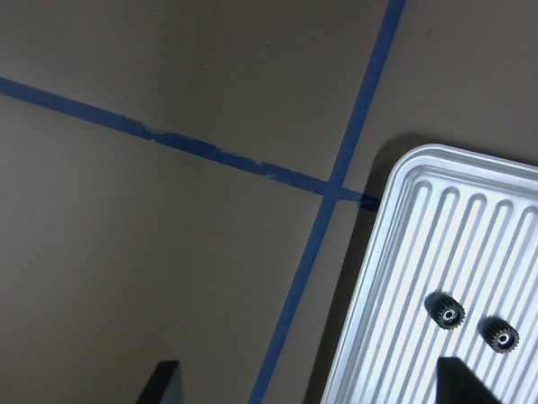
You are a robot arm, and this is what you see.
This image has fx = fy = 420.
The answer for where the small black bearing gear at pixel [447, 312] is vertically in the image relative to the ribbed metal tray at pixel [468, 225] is down.
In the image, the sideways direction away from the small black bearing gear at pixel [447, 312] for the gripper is left.
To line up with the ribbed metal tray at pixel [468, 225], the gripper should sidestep right.
